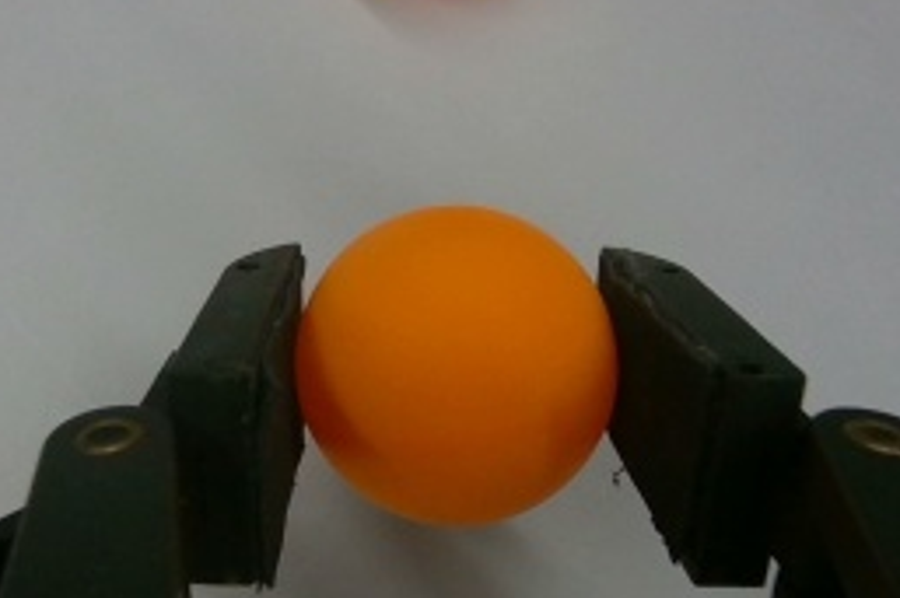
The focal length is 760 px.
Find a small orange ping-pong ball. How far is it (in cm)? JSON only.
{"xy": [457, 340], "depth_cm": 7.7}
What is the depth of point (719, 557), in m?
0.075
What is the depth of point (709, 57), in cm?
18.3
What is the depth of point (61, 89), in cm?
15.9
